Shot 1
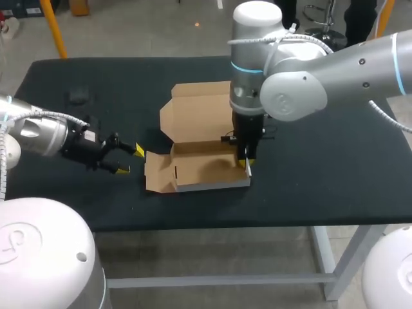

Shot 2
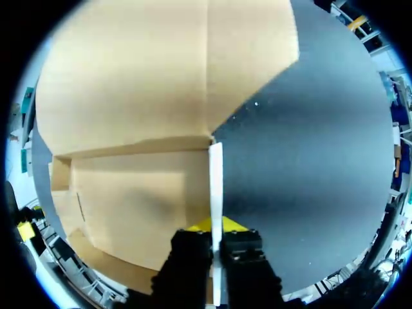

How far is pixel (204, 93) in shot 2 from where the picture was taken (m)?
0.095

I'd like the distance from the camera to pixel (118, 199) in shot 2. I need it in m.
0.105

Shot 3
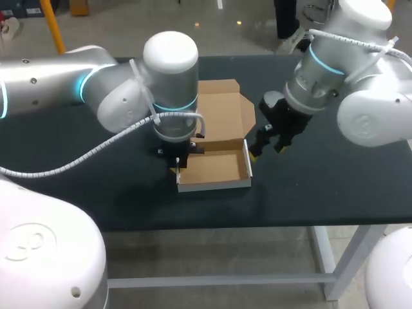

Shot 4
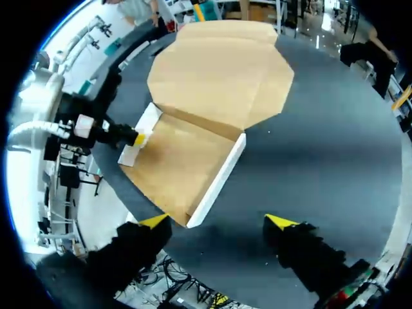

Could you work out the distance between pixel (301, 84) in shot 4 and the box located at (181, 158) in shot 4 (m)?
0.290

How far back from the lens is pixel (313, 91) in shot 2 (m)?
0.095

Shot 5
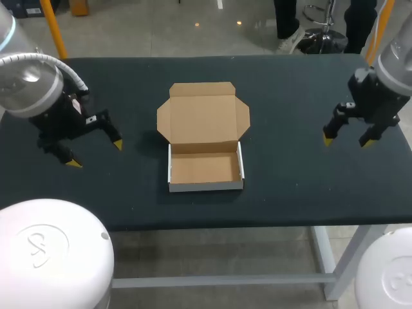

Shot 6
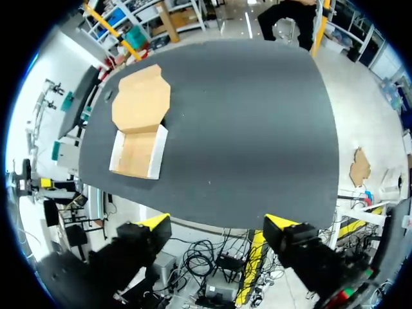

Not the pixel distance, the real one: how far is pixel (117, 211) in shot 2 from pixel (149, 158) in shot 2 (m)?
0.071

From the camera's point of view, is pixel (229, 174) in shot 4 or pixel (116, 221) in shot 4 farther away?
pixel (116, 221) in shot 4

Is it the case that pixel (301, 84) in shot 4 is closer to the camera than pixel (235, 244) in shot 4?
No.

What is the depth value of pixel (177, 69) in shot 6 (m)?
0.409

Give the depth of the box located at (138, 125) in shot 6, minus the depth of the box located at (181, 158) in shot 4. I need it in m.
0.116

